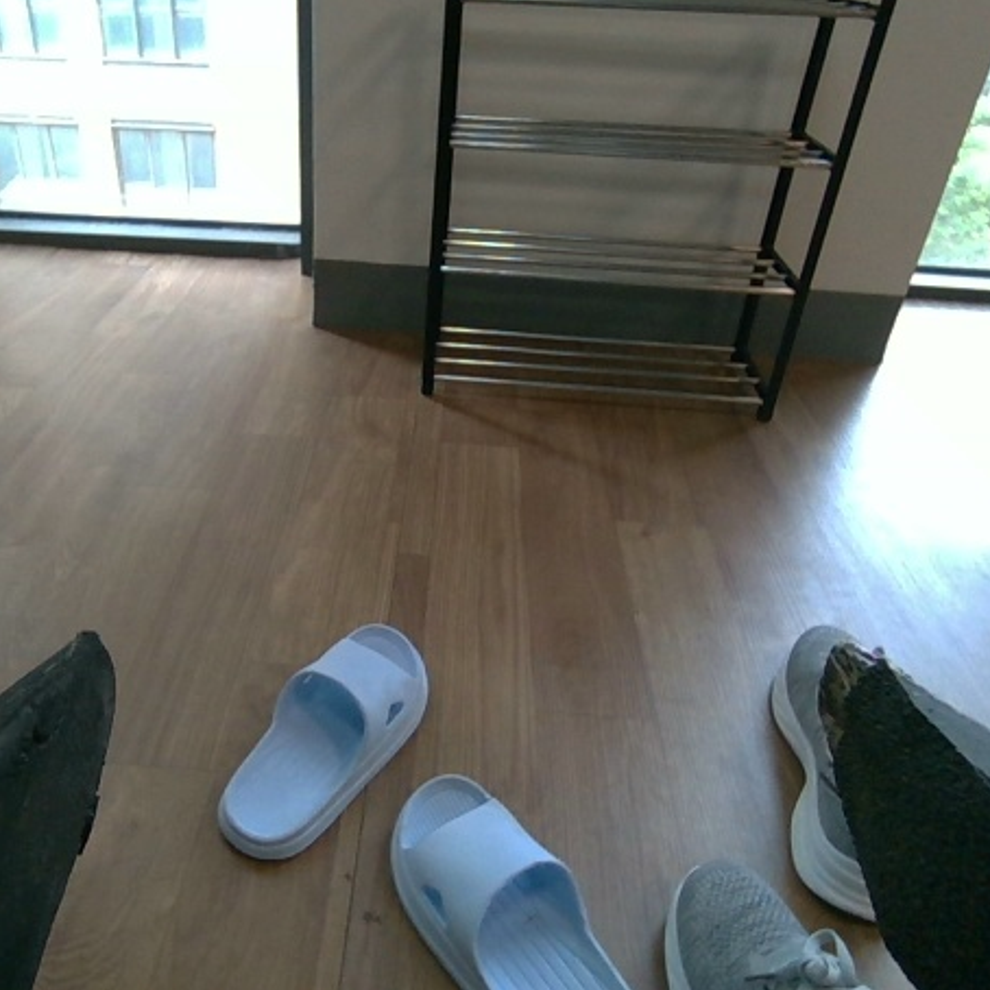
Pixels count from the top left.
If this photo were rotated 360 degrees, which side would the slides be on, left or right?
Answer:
left
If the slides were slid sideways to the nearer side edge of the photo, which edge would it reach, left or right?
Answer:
left
